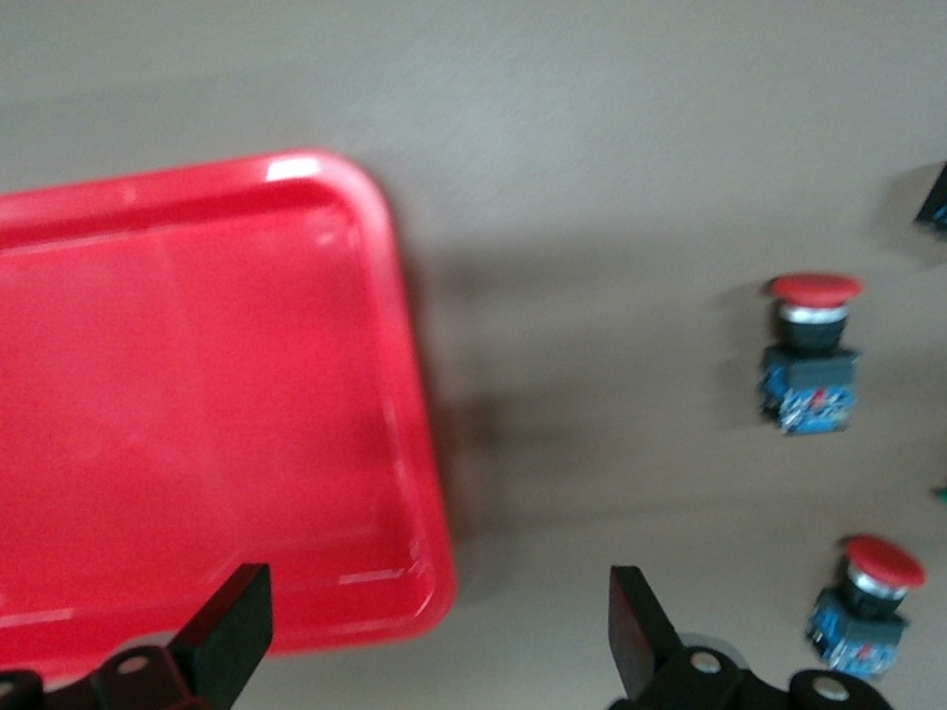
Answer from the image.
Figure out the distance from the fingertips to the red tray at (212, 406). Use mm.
Estimated at 206mm.
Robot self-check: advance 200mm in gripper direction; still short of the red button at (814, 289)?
No
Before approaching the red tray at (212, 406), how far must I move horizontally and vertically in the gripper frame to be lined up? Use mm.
Go 136mm to the left and 24mm up.
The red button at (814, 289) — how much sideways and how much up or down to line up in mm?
Approximately 172mm to the right and 87mm up.
